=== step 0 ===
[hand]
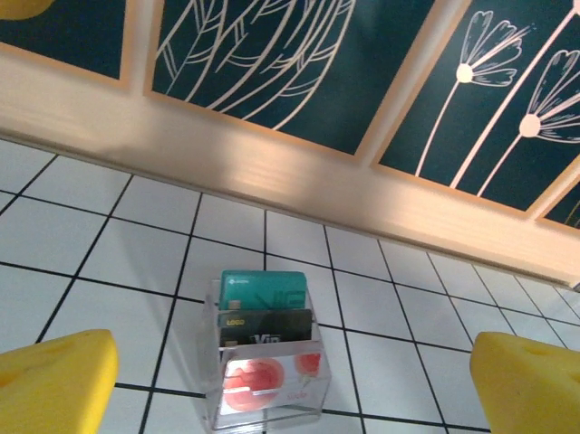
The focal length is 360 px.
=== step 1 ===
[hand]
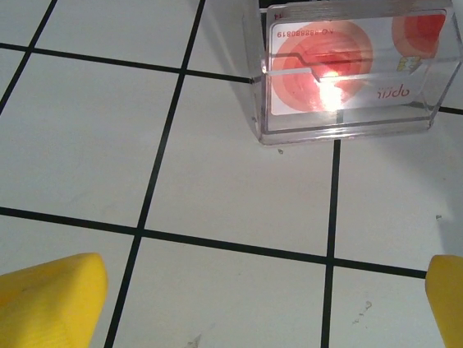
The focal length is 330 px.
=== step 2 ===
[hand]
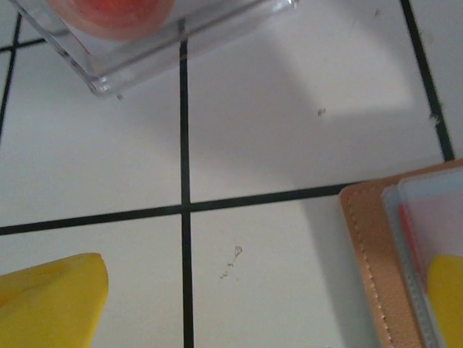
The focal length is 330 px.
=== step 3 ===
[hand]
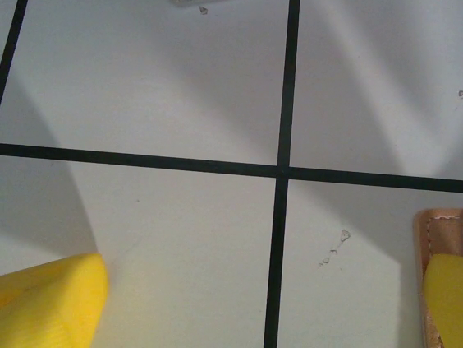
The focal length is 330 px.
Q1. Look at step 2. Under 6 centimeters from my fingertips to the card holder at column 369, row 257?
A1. yes

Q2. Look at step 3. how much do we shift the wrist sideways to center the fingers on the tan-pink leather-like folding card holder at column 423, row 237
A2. right 4.8 centimeters

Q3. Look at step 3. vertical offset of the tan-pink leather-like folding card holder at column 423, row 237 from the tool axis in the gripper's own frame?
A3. up 0.6 centimeters

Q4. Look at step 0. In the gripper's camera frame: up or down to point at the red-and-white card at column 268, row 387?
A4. down

